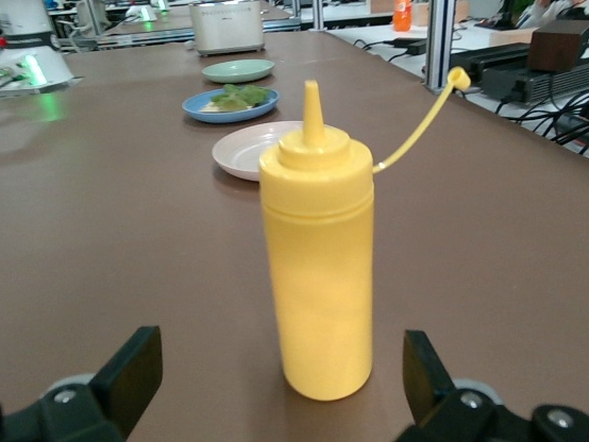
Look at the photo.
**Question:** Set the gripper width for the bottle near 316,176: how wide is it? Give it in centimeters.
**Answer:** 5.7 cm

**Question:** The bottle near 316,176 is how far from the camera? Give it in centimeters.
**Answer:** 19.4 cm

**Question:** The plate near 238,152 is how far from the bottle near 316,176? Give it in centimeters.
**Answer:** 46.2 cm

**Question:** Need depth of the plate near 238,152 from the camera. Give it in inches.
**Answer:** 25.1 in

